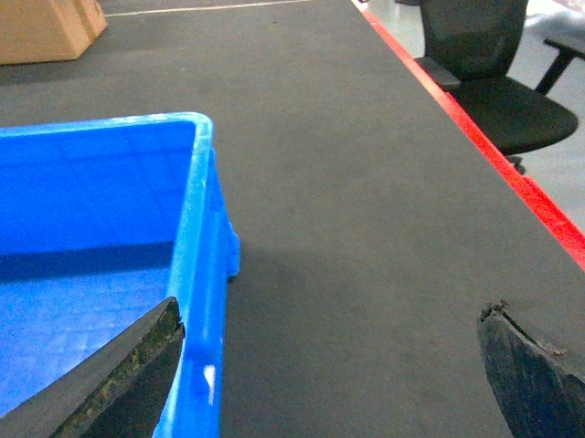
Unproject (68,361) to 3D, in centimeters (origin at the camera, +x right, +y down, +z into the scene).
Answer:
(-21.7, 12.8, 34.3)

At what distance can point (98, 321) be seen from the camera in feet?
1.22

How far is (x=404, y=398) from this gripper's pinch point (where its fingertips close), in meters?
0.26

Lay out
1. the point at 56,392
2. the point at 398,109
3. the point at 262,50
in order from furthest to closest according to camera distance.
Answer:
the point at 262,50
the point at 398,109
the point at 56,392

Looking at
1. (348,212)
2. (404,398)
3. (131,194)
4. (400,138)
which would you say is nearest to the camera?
(404,398)

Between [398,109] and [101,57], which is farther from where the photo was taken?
[101,57]

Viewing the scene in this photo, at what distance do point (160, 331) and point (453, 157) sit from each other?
0.56m

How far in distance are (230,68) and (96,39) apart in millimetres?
451

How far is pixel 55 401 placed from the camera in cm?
6.7

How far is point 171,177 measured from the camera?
0.35m

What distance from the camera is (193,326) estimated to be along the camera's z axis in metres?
0.21

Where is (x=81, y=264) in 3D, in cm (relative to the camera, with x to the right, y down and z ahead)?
(-24.7, 4.3, 41.6)

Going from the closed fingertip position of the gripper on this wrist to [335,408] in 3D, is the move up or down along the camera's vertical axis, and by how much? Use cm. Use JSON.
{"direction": "down", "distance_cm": 13.2}

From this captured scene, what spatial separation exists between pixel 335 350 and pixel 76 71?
898 millimetres

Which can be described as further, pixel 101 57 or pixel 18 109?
pixel 101 57

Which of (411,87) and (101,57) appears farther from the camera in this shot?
(101,57)

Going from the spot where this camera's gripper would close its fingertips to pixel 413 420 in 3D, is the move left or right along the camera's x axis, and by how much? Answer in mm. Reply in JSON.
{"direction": "right", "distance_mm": 86}

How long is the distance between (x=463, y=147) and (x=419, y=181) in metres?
0.12

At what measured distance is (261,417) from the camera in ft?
1.01

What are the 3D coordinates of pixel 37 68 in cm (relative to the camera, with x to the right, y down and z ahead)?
(-62.4, -37.9, 87.5)

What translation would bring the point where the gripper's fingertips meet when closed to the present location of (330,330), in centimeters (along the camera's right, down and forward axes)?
(2.2, 8.0, 25.9)

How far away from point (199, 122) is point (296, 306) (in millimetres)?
203

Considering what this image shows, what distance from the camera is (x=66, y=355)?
0.35m

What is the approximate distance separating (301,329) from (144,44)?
36.66 inches

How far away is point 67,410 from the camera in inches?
2.56

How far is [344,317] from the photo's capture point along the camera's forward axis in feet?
1.22

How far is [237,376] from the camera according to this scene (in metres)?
0.33
